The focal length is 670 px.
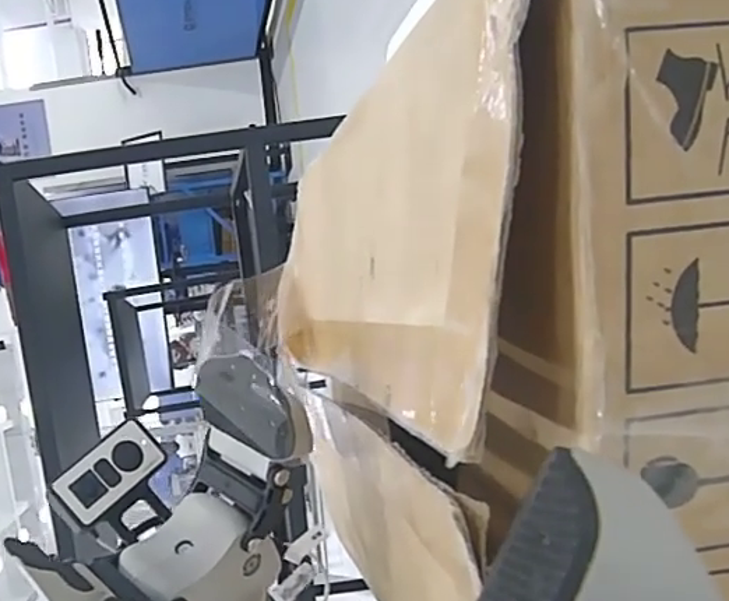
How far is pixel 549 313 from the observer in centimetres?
16.6

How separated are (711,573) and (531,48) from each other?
0.125 meters

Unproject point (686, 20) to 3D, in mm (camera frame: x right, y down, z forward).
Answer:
(63, -54, 156)

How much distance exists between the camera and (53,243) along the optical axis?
964 millimetres

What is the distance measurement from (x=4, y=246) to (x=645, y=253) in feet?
2.745

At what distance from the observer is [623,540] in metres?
0.089

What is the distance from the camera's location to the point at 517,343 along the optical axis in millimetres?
180

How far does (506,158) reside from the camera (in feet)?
0.531

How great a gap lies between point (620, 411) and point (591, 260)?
0.108 ft

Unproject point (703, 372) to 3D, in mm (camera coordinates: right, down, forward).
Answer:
(72, 17, 160)

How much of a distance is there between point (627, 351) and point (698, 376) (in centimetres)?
1.8

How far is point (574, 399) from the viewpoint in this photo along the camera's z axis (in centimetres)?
16.0

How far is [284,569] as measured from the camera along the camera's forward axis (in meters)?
0.312

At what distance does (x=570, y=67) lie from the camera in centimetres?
15.5

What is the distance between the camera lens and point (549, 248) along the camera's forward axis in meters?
0.164

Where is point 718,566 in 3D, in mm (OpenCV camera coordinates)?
(81, 62, 163)

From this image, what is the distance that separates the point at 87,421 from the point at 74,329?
0.144m
